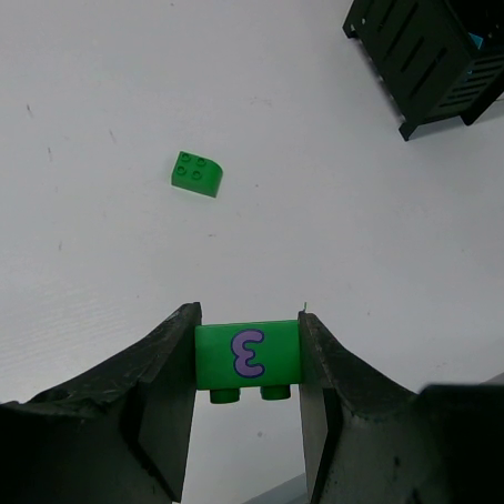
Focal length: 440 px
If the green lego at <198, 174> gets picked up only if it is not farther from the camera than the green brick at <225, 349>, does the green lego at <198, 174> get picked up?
No
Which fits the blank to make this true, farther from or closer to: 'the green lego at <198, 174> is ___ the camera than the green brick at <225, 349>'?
Farther from
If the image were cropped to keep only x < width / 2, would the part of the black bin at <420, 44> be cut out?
Yes
